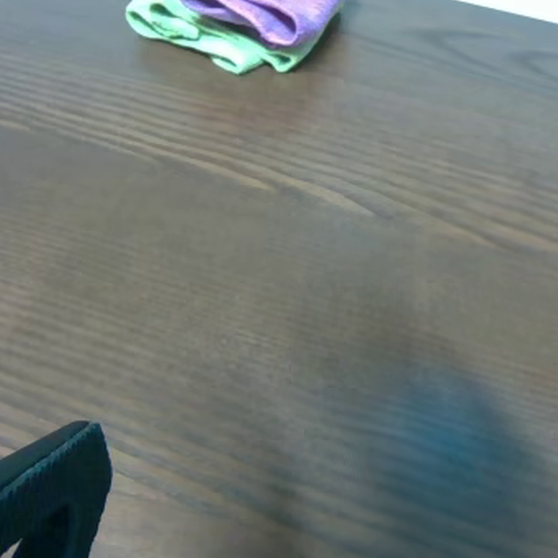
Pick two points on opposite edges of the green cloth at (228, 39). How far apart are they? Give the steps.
Real size ≈ 13.4 cm
Endpoints: (129, 5), (296, 63)
Size in pixels = √((296 - 129)² + (63 - 5)²) = 177 px
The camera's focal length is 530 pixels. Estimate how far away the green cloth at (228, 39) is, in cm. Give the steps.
Distance from the camera = focal length × real size / size in pixels = 530 × 13.4 / 177 = 40.1 cm
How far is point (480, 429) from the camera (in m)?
0.235
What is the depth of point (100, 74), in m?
0.373
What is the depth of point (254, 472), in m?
0.211
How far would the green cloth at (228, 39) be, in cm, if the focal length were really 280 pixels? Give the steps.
Distance from the camera = focal length × real size / size in pixels = 280 × 13.4 / 177 = 21.2 cm
